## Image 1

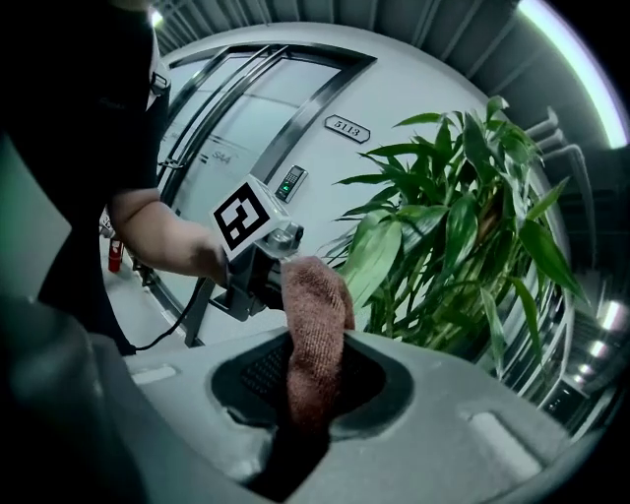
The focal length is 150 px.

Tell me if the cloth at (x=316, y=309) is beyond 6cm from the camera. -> yes
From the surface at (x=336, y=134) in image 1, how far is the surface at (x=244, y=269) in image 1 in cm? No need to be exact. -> roughly 86cm
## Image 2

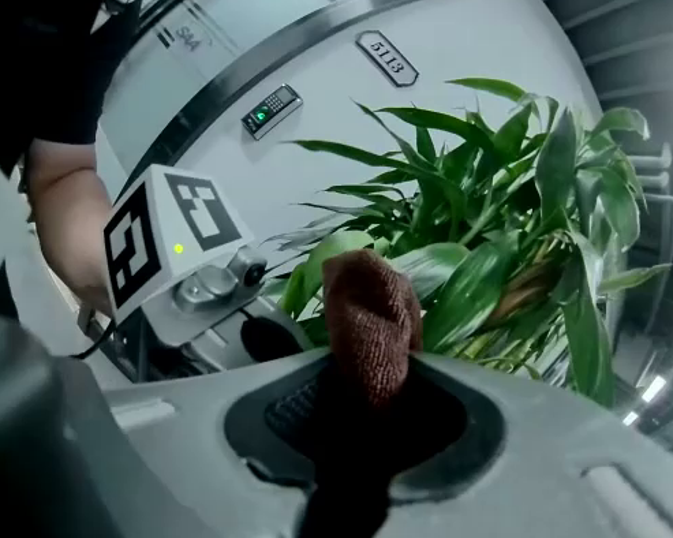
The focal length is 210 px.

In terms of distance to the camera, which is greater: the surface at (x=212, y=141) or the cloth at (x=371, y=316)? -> the surface at (x=212, y=141)
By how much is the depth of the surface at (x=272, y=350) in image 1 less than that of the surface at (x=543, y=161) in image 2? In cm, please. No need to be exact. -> 7cm
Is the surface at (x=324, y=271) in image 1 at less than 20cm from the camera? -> yes
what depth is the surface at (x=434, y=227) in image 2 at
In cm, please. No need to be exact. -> roughly 30cm
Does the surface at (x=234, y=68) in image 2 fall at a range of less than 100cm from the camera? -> yes
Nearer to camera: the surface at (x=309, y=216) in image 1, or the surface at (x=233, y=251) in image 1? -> the surface at (x=233, y=251) in image 1
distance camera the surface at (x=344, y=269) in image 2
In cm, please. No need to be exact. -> roughly 10cm
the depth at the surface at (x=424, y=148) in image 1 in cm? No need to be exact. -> roughly 25cm
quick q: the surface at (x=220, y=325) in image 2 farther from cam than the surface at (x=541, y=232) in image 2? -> no
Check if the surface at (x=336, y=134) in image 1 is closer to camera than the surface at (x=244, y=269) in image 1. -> no
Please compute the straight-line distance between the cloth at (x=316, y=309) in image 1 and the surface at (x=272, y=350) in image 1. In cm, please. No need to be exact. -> roughly 3cm
